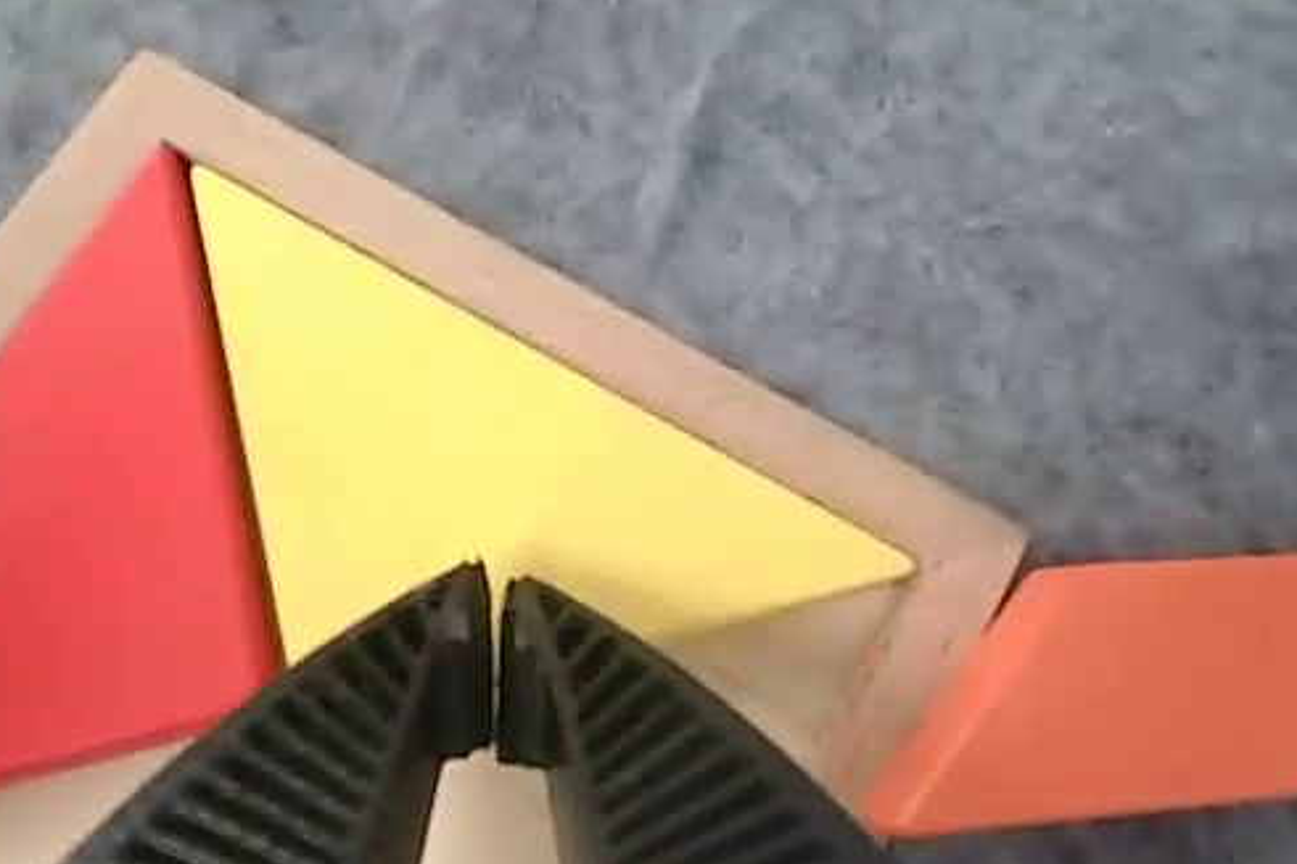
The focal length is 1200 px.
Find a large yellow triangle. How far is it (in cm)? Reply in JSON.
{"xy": [479, 437], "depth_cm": 14.2}
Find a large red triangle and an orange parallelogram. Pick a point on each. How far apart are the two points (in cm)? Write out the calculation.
Large red triangle: pixel (1, 572), depth: about 13.4 cm
Orange parallelogram: pixel (1163, 677), depth: about 12.3 cm
Difference in the image plane: about 12.4 cm
Depth difference = 13.4 - 12.3 = 1.1 cm
Straight-line distance = sqrt(difference in the image plane^2 + depth difference^2) = sqrt(12.4^2 + 1.1^2) = 12.4 cm
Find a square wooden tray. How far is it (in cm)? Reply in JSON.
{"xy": [585, 342], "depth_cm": 14.5}
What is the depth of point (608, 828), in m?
0.092
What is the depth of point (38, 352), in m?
0.142
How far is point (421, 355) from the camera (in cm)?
14.5
